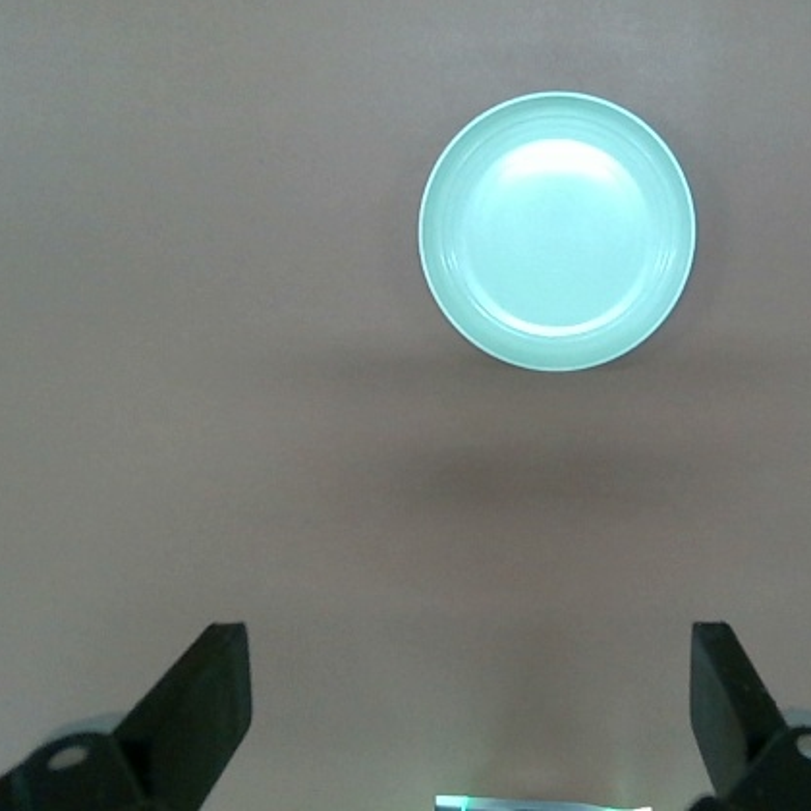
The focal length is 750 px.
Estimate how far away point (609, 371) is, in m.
0.578
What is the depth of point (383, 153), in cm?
55.1
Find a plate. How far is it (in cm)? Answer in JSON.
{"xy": [559, 207], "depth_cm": 55.0}
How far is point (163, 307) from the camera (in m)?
0.581
